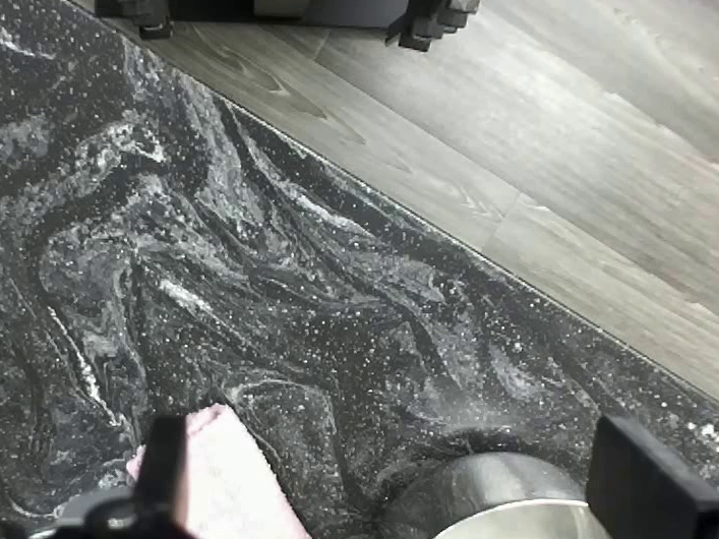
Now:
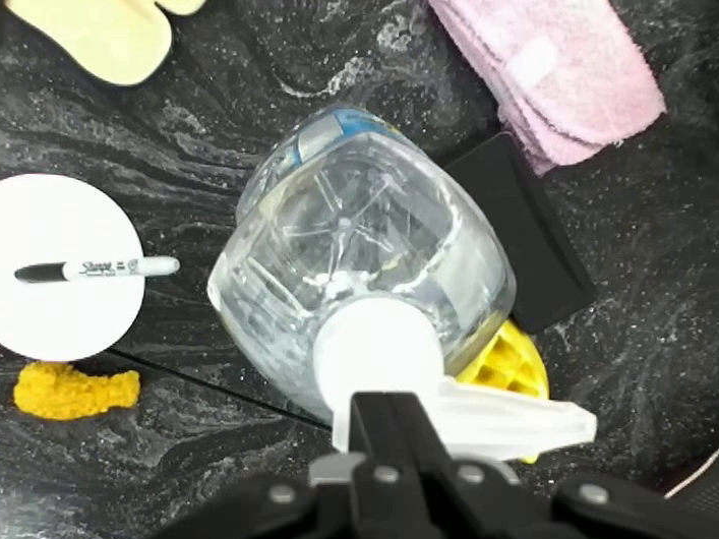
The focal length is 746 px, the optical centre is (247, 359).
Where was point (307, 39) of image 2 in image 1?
[38, 474]
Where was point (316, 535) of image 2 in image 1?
on the gripper
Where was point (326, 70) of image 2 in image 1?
[53, 500]
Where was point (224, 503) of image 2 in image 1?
on the gripper
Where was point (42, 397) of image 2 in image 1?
out of view
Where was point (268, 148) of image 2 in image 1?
out of view
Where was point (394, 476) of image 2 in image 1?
on the gripper
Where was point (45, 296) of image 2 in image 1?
out of view
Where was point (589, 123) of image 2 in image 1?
out of view
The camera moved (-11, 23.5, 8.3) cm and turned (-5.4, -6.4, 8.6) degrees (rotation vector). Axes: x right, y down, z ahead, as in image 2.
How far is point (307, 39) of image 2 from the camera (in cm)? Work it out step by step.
In image 1: (38, 474)
Lens distortion: small
With the camera's turn undone = (38, 474) rotated by (5.4, 6.4, -8.6) degrees = (141, 424)
Disparity in y = 424 − 39 = 385 px
Pixels from centre = 424 − 359 = 65 px
Depth = (focal length × move down − pixels from centre × move ahead) / disparity = (746 × 23.5 − 65 × 8.3) / 385 = (17531 − 539.5) / 385 = 16991.5 / 385 = 44.1 cm
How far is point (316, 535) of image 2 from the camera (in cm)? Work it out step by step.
In image 1: it moves with the camera, so can't triangulate
Estimated depth ≈ 12.1 cm
